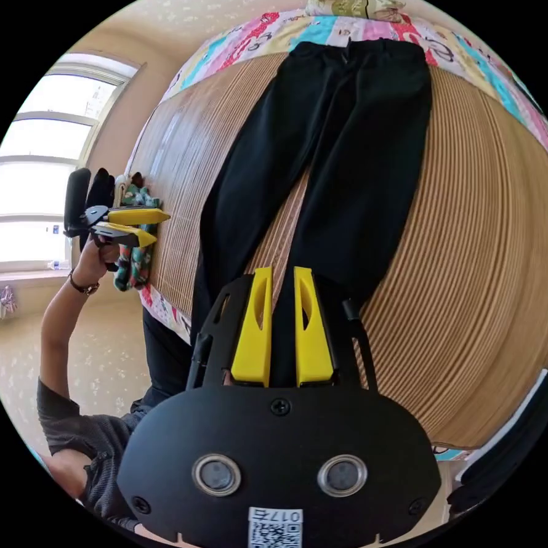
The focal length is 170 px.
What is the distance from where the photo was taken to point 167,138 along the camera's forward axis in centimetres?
53.6

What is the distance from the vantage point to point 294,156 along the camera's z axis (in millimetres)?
302

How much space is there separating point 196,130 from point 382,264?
68.1cm

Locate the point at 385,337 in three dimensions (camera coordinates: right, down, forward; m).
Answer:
(0.180, 0.103, 0.235)

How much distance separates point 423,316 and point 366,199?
8.29 inches

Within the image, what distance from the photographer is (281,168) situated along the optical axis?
313mm

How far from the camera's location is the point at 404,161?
0.20m

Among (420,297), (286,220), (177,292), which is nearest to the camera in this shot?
(420,297)

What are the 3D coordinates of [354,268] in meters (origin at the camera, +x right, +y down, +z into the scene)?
(0.128, -0.008, 0.255)

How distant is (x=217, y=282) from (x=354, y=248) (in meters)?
0.29

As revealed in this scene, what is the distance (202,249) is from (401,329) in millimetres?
435

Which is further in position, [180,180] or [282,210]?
[180,180]

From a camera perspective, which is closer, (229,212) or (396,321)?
(396,321)

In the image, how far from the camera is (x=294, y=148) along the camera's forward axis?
30.1 cm

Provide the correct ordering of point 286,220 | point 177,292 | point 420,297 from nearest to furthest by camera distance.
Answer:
point 420,297, point 286,220, point 177,292

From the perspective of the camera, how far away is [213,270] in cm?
38.6

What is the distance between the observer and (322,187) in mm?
271

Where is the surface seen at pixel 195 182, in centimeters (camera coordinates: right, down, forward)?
(-22.8, -26.1, 43.1)

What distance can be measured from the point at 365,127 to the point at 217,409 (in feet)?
1.35

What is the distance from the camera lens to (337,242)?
10.48 inches

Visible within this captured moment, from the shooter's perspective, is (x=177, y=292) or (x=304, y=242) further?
(x=177, y=292)

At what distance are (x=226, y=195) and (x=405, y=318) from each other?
43.5 cm

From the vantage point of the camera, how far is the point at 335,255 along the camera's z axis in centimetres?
26.8
